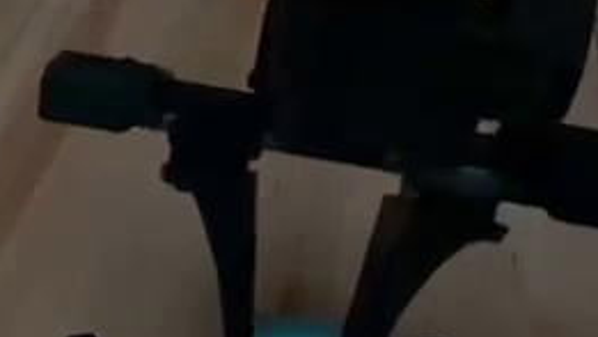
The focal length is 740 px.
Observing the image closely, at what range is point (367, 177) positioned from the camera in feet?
1.09

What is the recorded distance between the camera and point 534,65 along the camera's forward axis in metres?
0.18

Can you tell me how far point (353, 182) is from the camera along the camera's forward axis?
0.33m

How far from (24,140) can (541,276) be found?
224 millimetres

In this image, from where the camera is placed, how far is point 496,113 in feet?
0.58

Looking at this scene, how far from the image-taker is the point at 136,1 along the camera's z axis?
41.0 centimetres

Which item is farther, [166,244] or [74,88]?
[166,244]

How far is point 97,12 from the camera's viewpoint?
1.303 ft

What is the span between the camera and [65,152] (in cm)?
31.5

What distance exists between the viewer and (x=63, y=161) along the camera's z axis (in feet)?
1.02

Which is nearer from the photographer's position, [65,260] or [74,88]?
[74,88]

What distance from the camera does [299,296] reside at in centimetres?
27.9

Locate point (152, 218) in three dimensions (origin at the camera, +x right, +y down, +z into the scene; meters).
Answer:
(-0.060, 0.020, 0.295)

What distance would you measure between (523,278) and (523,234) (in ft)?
0.08

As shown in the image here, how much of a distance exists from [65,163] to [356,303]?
142 millimetres

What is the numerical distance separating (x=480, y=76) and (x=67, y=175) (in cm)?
19.2

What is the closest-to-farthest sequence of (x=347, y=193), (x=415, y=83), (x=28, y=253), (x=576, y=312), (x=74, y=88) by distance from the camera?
(x=415, y=83)
(x=74, y=88)
(x=28, y=253)
(x=576, y=312)
(x=347, y=193)

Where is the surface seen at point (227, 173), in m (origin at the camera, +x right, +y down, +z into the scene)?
(-0.022, 0.002, 0.222)

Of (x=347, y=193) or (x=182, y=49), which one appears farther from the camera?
(x=182, y=49)

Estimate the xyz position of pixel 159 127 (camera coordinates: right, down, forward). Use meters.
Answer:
(-0.041, -0.012, 0.217)

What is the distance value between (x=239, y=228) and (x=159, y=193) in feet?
0.29

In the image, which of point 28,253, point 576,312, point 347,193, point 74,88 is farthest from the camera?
point 347,193
